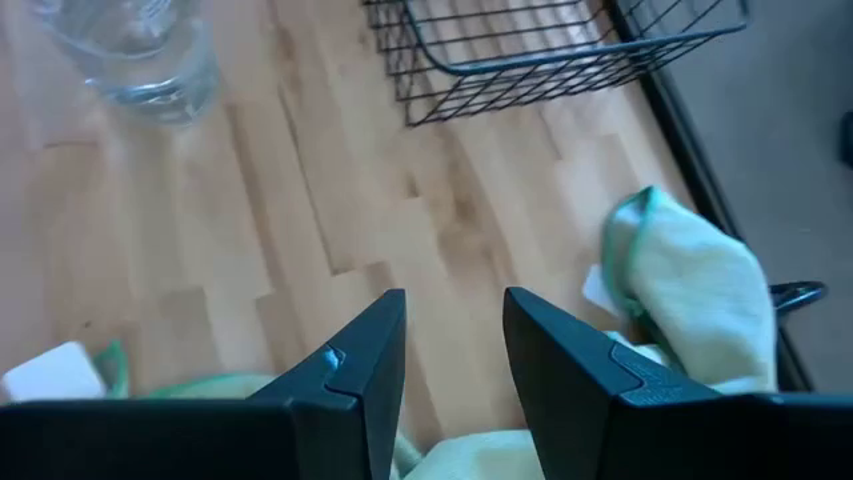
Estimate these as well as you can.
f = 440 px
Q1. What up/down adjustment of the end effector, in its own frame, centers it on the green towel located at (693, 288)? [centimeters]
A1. down: 9.8

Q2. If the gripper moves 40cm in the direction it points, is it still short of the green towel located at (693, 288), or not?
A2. no

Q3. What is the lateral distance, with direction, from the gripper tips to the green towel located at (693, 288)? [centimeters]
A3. right: 19.8

